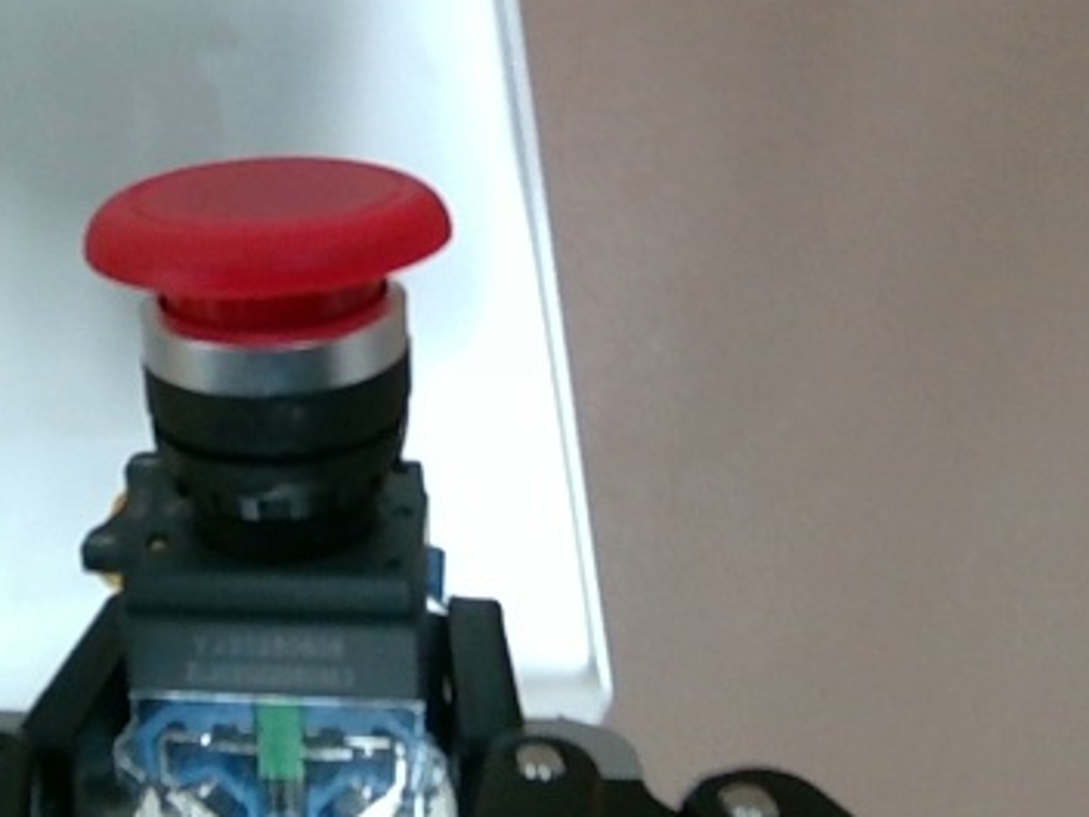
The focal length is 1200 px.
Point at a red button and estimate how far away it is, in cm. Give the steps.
Pixel: (258, 246)
Endpoints: (85, 250), (437, 250)
Span in pixels = 437 − 85 = 352 px
True span ≈ 3.7 cm
Depth = focal length × true span ÷ span in pixels = 1200 × 3.7 ÷ 352 = 12.6 cm
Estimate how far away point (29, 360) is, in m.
0.238
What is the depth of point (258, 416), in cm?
11.9
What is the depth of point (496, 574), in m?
0.242
